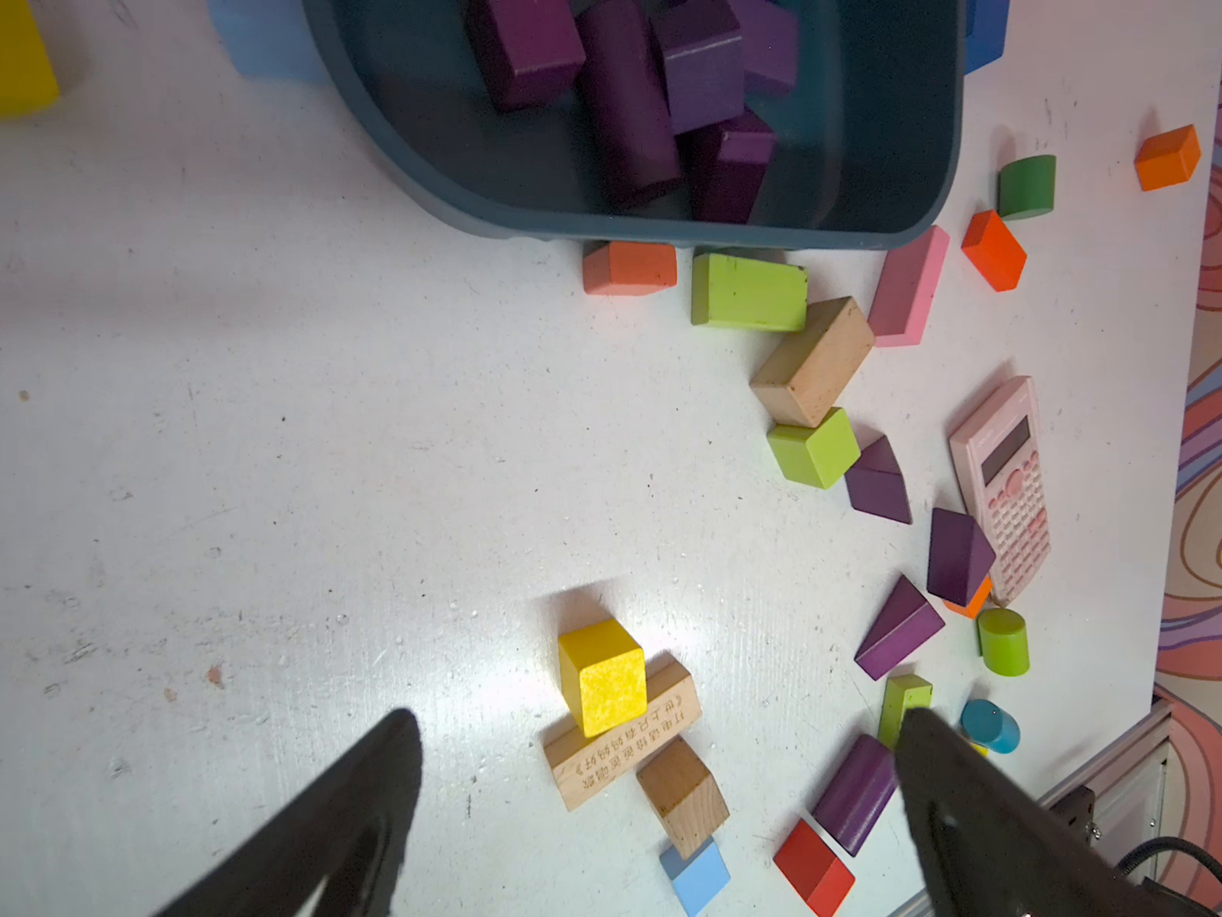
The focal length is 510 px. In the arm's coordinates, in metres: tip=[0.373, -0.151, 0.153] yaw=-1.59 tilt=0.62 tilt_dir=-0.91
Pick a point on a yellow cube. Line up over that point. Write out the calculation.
Yellow cube: at (602, 657)
Where the gripper would land: (499, 552)
Offset right in the image: about 0.035 m
Offset up in the image: about -0.040 m
Image right, in the arm's axes = (cos(yaw), sin(yaw)) = (cos(-1.59), sin(-1.59)) = (-0.019, -1.000)
Image up, in the arm's axes = (-sin(yaw), cos(yaw)) = (1.000, -0.019)
Move = offset right * image right + offset up * image up = 0.035 * (-0.019, -1.000) + (-0.040) * (1.000, -0.019) = (-0.041, -0.034) m
Goal = tip + move = (0.373, -0.151) + (-0.041, -0.034) = (0.332, -0.185) m
Length of the move = sqrt((-0.041)^2 + (-0.034)^2) = 0.053 m
Lined up before the move (within 0.02 m)? 0.053 >= 0.02, so no
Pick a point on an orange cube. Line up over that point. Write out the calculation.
Orange cube: at (632, 269)
Where the gripper would land: (499, 552)
Offset right in the image: about 0.046 m
Offset up in the image: about 0.106 m
Image right, in the arm's axes = (cos(yaw), sin(yaw)) = (cos(-1.59), sin(-1.59)) = (-0.019, -1.000)
Image up, in the arm's axes = (-sin(yaw), cos(yaw)) = (1.000, -0.019)
Move = offset right * image right + offset up * image up = 0.046 * (-0.019, -1.000) + 0.106 * (1.000, -0.019) = (0.105, -0.048) m
Goal = tip + move = (0.373, -0.151) + (0.105, -0.048) = (0.478, -0.199) m
Length of the move = sqrt(0.105^2 + (-0.048)^2) = 0.115 m
Lined up before the move (within 0.02 m)? 0.115 >= 0.02, so no
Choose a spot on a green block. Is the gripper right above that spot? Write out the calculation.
Green block: at (749, 294)
Where the gripper would land: (499, 552)
Offset right in the image: about 0.114 m
Offset up in the image: about 0.105 m
Image right, in the arm's axes = (cos(yaw), sin(yaw)) = (cos(-1.59), sin(-1.59)) = (-0.019, -1.000)
Image up, in the arm's axes = (-sin(yaw), cos(yaw)) = (1.000, -0.019)
Move = offset right * image right + offset up * image up = 0.114 * (-0.019, -1.000) + 0.105 * (1.000, -0.019) = (0.103, -0.116) m
Goal = tip + move = (0.373, -0.151) + (0.103, -0.116) = (0.476, -0.267) m
Length of the move = sqrt(0.103^2 + (-0.116)^2) = 0.155 m
Lined up (within 0.02 m)? 0.155 >= 0.02, so no
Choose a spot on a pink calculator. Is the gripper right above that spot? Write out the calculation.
Pink calculator: at (994, 444)
Where the gripper would land: (499, 552)
Offset right in the image: about 0.321 m
Offset up in the image: about 0.030 m
Image right, in the arm's axes = (cos(yaw), sin(yaw)) = (cos(-1.59), sin(-1.59)) = (-0.019, -1.000)
Image up, in the arm's axes = (-sin(yaw), cos(yaw)) = (1.000, -0.019)
Move = offset right * image right + offset up * image up = 0.321 * (-0.019, -1.000) + 0.030 * (1.000, -0.019) = (0.024, -0.322) m
Goal = tip + move = (0.373, -0.151) + (0.024, -0.322) = (0.397, -0.473) m
Length of the move = sqrt(0.024^2 + (-0.322)^2) = 0.323 m
Lined up (within 0.02 m)? 0.323 >= 0.02, so no
